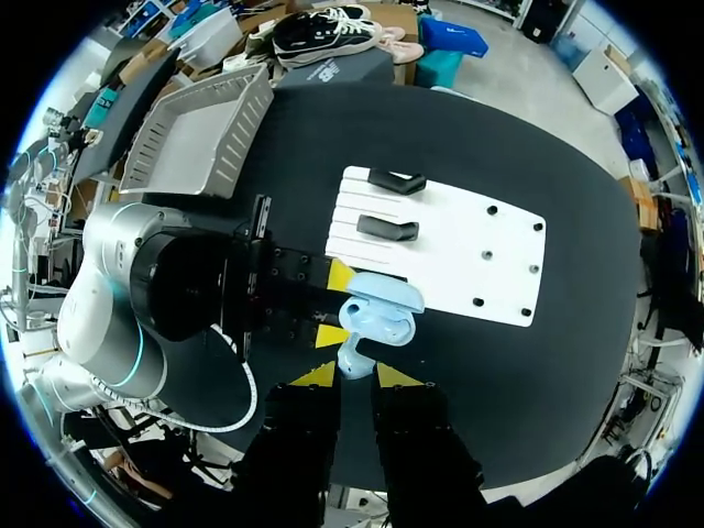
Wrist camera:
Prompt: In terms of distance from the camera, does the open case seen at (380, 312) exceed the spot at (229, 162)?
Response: No

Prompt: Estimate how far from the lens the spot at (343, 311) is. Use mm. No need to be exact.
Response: Approximately 147 mm

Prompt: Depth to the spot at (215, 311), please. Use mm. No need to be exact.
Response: Approximately 150 mm

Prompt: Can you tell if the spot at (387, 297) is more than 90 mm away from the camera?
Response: Yes

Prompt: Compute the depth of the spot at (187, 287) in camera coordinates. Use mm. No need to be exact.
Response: Approximately 118 mm

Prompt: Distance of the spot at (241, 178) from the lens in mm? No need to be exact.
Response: Approximately 313 mm

